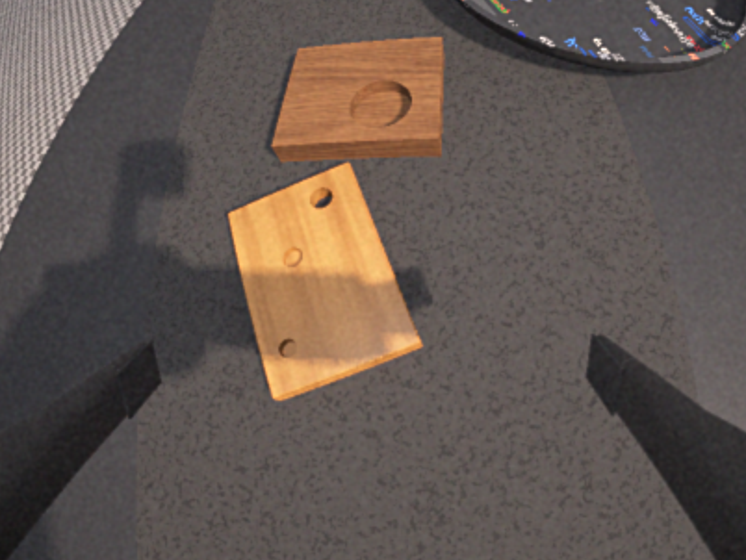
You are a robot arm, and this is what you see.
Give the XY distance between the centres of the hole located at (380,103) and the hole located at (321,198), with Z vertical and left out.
5.3 cm
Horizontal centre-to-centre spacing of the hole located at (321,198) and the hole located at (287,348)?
6.7 cm
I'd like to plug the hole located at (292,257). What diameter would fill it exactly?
0.9 cm
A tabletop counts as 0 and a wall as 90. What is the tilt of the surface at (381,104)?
0 deg
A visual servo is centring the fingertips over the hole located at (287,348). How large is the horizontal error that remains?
5.0 cm
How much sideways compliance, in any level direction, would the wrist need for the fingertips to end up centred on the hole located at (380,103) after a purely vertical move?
13.3 cm
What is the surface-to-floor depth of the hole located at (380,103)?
0.8 cm
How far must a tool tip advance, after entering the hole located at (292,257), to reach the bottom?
0.4 cm
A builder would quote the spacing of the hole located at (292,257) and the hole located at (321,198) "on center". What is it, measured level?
3.0 cm
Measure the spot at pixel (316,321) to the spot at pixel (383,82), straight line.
11.9 cm
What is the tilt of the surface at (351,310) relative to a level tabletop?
0 deg
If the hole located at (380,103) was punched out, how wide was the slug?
3.0 cm
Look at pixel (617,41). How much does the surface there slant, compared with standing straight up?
90 deg
